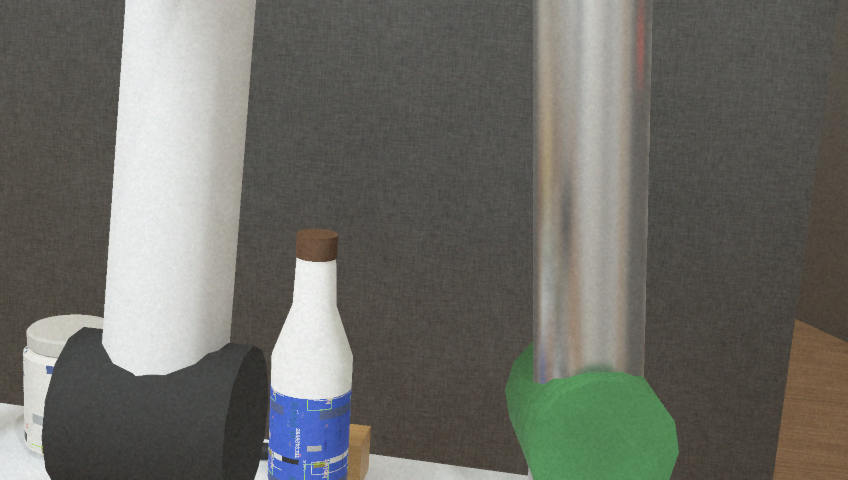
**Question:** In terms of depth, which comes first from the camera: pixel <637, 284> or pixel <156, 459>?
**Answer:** Pixel <156, 459> is the nearer one.

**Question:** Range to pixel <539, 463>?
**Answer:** The depth is 86 cm.

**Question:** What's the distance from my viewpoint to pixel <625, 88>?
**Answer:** 82 cm, roughly.

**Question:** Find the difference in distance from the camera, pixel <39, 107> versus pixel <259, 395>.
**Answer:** Close to 78 cm.

